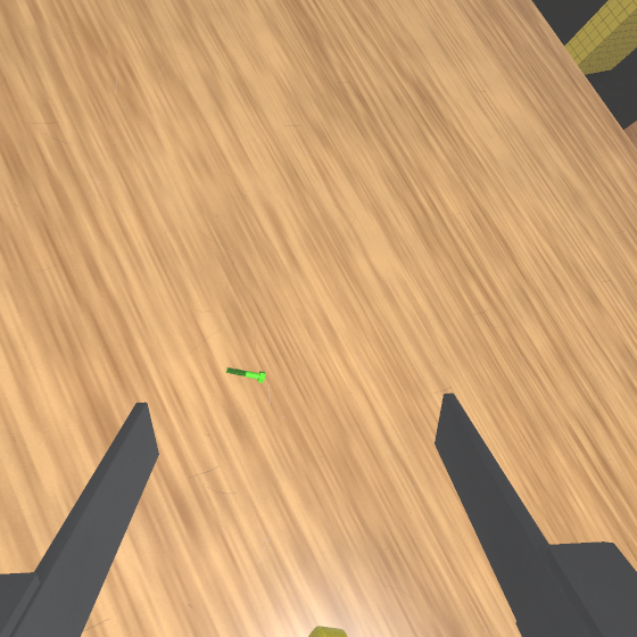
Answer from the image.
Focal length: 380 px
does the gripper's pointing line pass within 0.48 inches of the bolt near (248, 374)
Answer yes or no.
No

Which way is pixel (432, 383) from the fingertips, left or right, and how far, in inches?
It's 2.9 inches to the right.

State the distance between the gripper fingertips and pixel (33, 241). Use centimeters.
Approximately 14.2 centimeters.

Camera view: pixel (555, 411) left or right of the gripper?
Confirmed: right.

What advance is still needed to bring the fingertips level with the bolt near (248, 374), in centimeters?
About 4.9 centimeters.

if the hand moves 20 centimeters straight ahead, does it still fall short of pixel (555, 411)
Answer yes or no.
No

